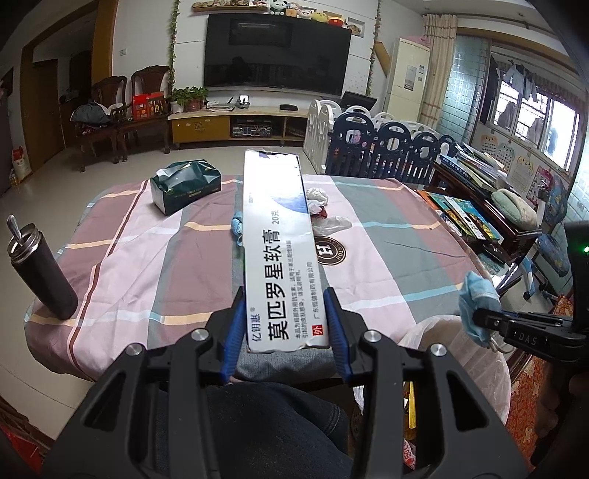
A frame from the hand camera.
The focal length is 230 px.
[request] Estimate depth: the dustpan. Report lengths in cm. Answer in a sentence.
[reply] The camera can't see the dustpan from here.
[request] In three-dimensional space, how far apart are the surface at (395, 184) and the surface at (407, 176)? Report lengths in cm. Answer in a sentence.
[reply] The straight-line distance between the surface at (395, 184) and the surface at (407, 176) is 137.0cm.
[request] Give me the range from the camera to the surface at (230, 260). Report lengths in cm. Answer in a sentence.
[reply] Relative to the camera, the surface at (230, 260) sits at a depth of 37.4cm.
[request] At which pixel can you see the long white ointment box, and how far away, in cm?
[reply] (280, 251), 12.0cm
